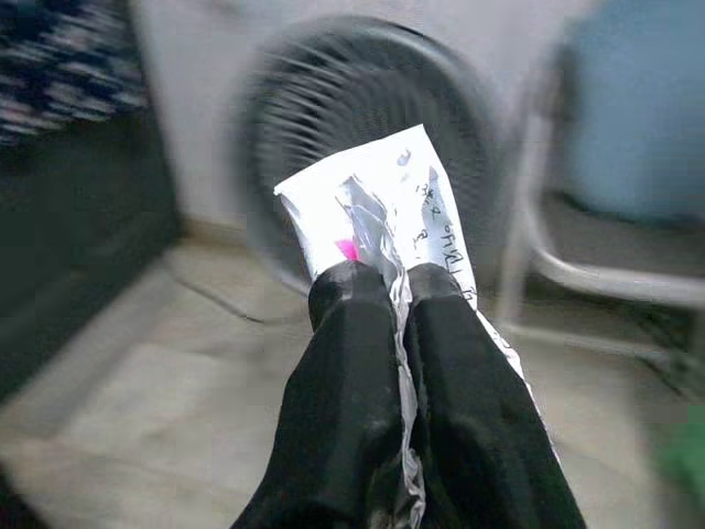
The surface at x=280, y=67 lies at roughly 376 mm from the camera.
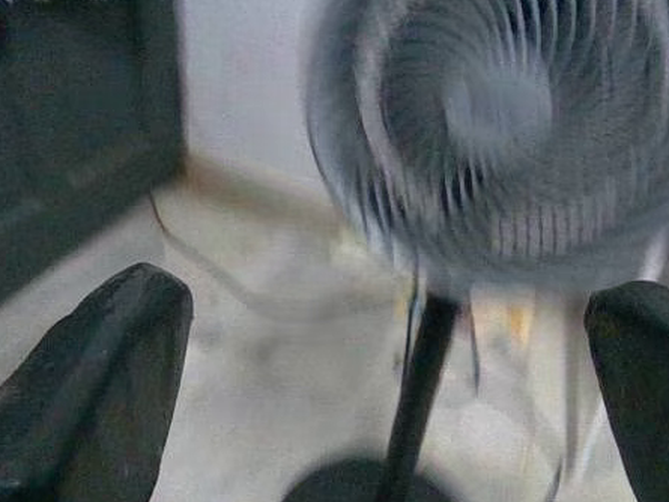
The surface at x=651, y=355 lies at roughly 80 mm from the camera.
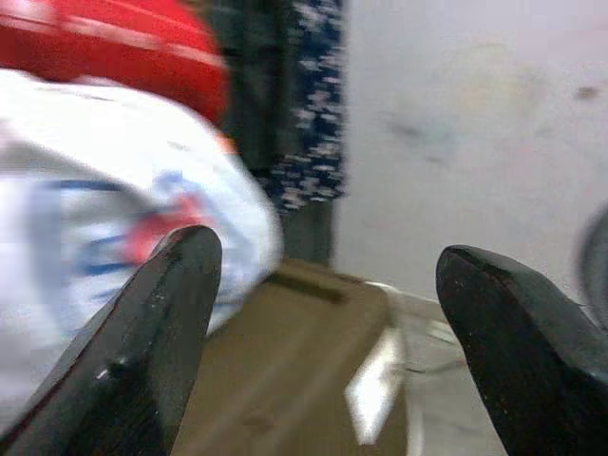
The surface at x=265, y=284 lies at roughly 431 mm from the camera.
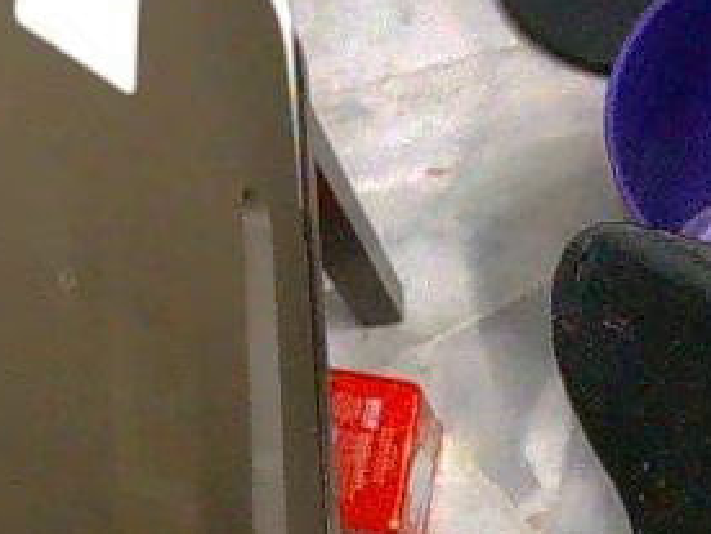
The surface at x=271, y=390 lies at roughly 382 mm from the camera.
